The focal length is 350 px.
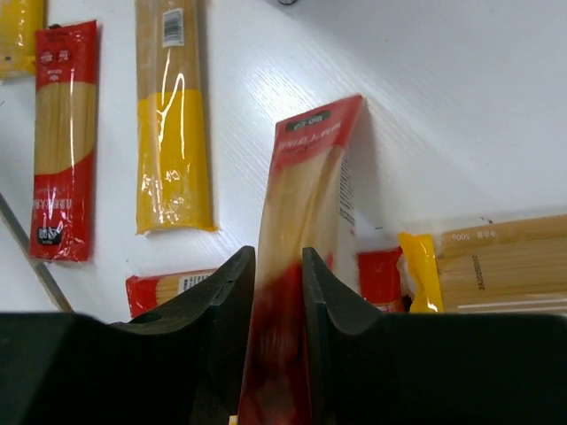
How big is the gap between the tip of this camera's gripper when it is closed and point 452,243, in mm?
187

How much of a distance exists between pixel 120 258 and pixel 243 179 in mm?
182

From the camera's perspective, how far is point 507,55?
284 millimetres

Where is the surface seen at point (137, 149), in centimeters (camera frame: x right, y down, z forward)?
(-16.7, -6.6, 37.6)

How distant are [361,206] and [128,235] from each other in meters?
0.271

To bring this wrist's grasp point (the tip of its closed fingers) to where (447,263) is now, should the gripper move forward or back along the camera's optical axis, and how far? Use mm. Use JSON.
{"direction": "forward", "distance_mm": 127}

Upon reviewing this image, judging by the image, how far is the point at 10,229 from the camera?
46.4cm

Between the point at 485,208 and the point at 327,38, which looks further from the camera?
the point at 327,38

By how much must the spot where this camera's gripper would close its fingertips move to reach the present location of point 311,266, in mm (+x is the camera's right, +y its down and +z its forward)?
(13, 0, -32)

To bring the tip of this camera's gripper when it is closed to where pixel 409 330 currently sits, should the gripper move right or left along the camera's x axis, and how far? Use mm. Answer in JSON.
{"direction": "right", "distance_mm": 17}

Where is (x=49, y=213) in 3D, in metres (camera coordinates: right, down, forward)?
(-0.288, 0.004, 0.409)

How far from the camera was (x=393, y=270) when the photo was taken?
287mm

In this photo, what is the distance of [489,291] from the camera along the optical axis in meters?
0.263

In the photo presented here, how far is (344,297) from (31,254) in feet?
1.548

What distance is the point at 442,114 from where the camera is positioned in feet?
0.981

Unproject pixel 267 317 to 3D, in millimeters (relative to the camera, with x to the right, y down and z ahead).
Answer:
(-10, 43, 139)

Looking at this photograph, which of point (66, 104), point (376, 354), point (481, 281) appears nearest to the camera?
point (376, 354)

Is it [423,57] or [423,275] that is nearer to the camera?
[423,275]

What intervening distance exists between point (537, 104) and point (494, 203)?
8.5 cm

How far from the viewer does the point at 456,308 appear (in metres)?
0.270

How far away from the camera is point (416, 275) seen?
282 millimetres

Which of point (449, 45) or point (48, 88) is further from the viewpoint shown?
point (48, 88)

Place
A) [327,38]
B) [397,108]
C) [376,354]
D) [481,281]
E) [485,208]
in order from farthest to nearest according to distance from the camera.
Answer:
[327,38], [397,108], [485,208], [481,281], [376,354]

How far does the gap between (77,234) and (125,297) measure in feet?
0.309

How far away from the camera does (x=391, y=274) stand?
0.943 ft

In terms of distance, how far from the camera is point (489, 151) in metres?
0.286

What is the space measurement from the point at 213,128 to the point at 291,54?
11.1 centimetres
